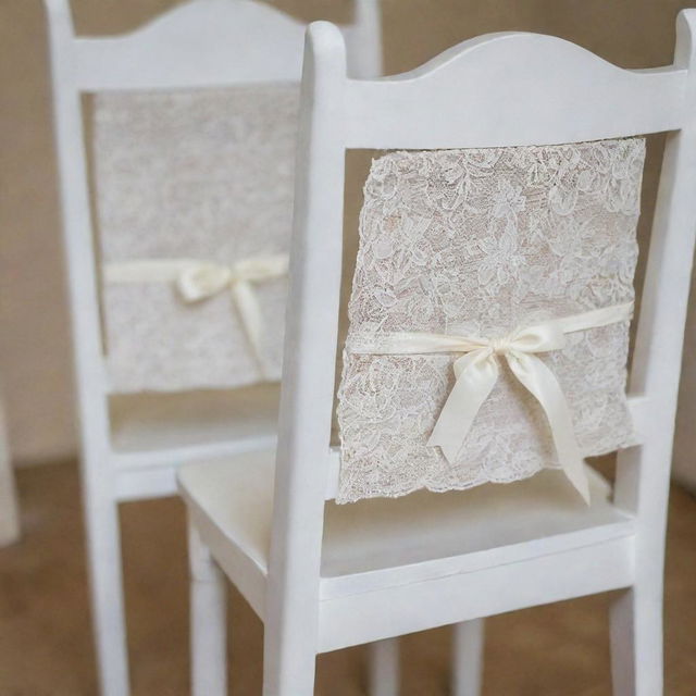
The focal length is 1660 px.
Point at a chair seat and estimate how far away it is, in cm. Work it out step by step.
Pixel: (397, 525)
Opposite edges: (195, 522), (632, 529)
Apparent size = sqrt((632 - 195)^2 + (529 - 522)^2) = 437 px
True size ≈ 48.9 cm
Distance from the camera = focal length * true size / apparent size = 1660 * 48.9 / 437 = 185.8 cm
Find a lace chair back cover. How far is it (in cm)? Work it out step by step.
Pixel: (486, 288)
Opposite edges: (392, 494), (568, 145)
Apparent size = sqrt((568 - 392)^2 + (494 - 145)^2) = 391 px
True size ≈ 39.5 cm
Distance from the camera = focal length * true size / apparent size = 1660 * 39.5 / 391 = 167.7 cm
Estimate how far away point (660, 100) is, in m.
1.686
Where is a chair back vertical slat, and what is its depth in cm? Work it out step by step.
Pixel: (308, 359)
Opposite edges: (291, 691), (324, 22)
Apparent size = sqrt((324 - 291)^2 + (691 - 22)^2) = 670 px
True size ≈ 65.3 cm
Distance from the camera = focal length * true size / apparent size = 1660 * 65.3 / 670 = 161.8 cm
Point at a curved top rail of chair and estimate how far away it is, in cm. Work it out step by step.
Pixel: (511, 96)
Opposite edges: (348, 102), (684, 92)
Apparent size = sqrt((684 - 348)^2 + (102 - 92)^2) = 336 px
True size ≈ 32.5 cm
Distance from the camera = focal length * true size / apparent size = 1660 * 32.5 / 336 = 160.6 cm
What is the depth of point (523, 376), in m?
1.706
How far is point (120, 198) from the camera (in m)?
2.156
